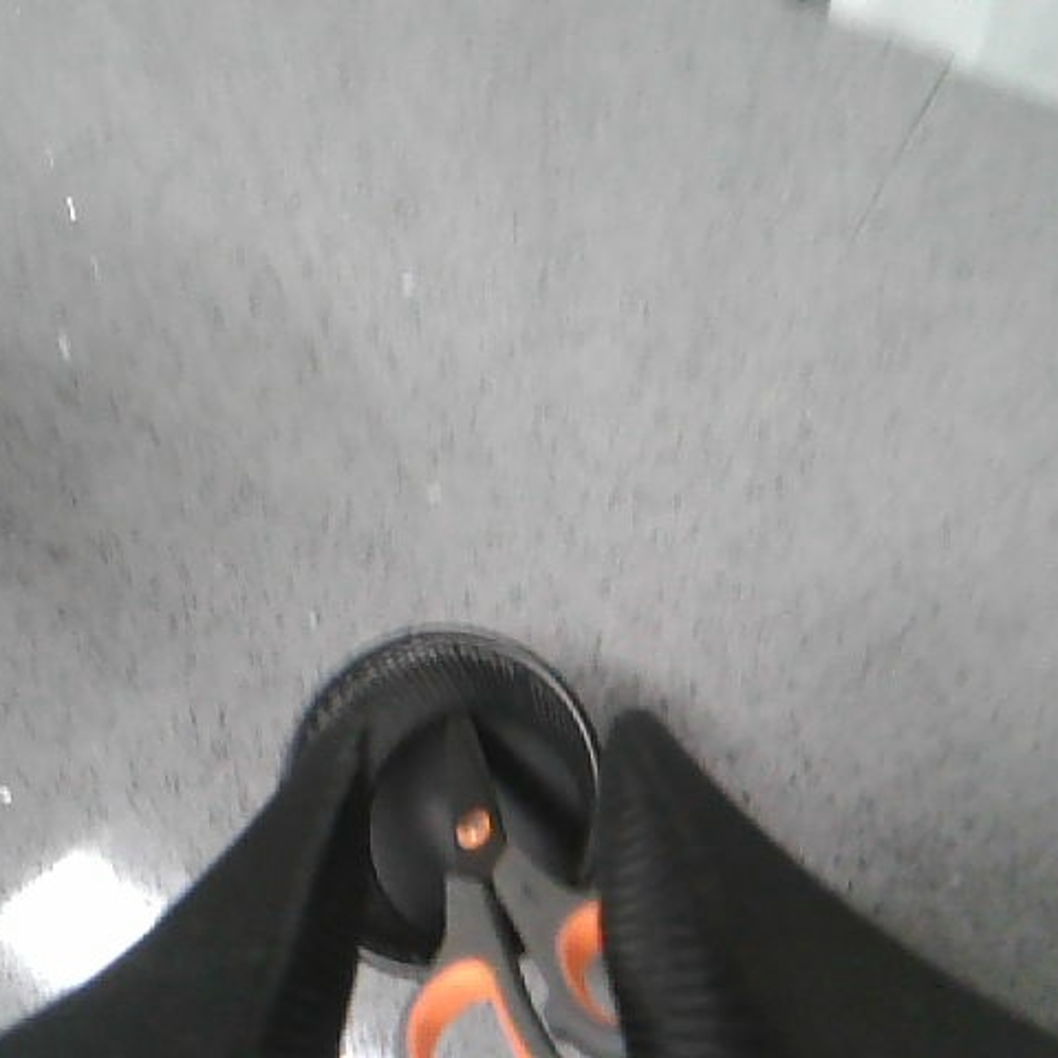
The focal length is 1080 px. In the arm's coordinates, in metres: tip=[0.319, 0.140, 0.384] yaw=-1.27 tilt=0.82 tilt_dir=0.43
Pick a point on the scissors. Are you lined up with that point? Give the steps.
Scissors: pixel (510, 913)
Going straight down, the gripper lands at: (579, 921)
Error right in the picture ≈ -0.018 m
Error up in the picture ≈ 0.003 m
Picture right, in the arm's axes = (cos(yaw), sin(yaw)) = (cos(-1.27), sin(-1.27)) = (0.296, -0.955)
Picture up, in the arm's axes = (-sin(yaw), cos(yaw)) = (0.955, 0.296)
Move = error right × picture right + error up × picture up = -0.018 × (0.296, -0.955) + 0.003 × (0.955, 0.296) = (-0.002, 0.018) m
Goal = tip + move = (0.319, 0.140) + (-0.002, 0.018) = (0.317, 0.158) m
Length of the move = √((-0.002)² + 0.018²) = 0.018 m
Lined up (within 0.02 m)? 0.018 < 0.02, so yes
